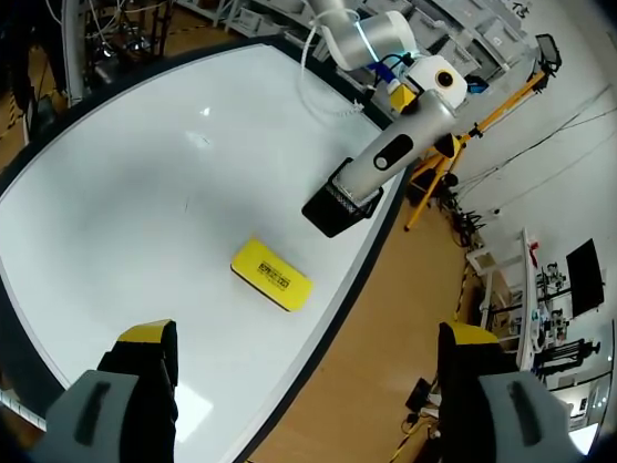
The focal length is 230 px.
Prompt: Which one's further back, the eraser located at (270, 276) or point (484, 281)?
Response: point (484, 281)

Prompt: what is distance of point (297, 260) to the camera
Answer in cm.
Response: 35

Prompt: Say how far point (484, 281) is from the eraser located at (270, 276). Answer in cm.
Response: 283

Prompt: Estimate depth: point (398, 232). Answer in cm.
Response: 166

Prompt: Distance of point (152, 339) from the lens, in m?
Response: 0.07

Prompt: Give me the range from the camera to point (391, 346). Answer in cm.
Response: 129

